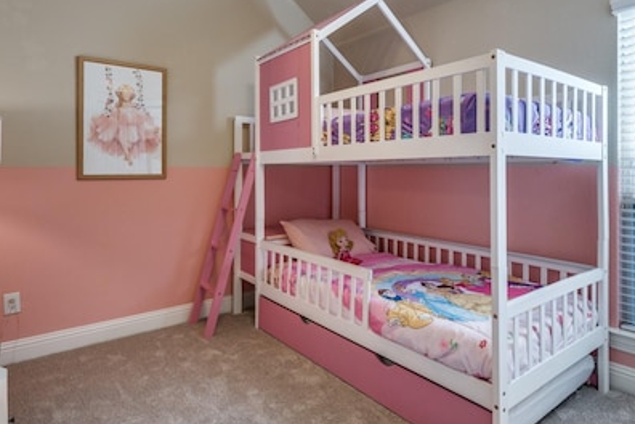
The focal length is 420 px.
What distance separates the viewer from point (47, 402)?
2185mm

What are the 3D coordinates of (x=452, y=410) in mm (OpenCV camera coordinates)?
(552, 789, 1733)

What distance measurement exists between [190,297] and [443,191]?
2.01 m

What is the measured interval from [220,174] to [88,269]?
3.52ft

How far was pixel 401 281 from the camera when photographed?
252 cm

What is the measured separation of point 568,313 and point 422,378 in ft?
2.47

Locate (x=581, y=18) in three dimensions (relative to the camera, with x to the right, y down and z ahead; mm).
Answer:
(1469, -1077, 2177)

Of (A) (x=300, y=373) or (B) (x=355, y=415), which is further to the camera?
(A) (x=300, y=373)

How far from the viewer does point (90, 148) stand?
2741mm

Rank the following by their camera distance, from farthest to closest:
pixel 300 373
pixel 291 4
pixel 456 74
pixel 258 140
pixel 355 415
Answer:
pixel 291 4 > pixel 258 140 > pixel 300 373 > pixel 355 415 > pixel 456 74

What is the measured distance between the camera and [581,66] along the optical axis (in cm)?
221

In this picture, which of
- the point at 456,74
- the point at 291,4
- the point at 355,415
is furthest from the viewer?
the point at 291,4

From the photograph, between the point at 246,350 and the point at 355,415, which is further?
the point at 246,350

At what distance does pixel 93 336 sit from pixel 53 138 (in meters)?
1.27

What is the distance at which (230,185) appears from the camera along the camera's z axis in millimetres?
3175

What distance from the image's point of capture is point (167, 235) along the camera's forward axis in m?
3.09

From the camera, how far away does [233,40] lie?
3247 mm

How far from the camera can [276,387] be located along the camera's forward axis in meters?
2.26

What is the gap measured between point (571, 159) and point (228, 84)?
244 cm

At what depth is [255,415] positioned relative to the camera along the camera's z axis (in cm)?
203

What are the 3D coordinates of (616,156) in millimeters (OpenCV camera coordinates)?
(1593, -298, 2129)

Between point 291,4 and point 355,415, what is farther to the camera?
point 291,4

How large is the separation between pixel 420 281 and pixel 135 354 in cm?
178
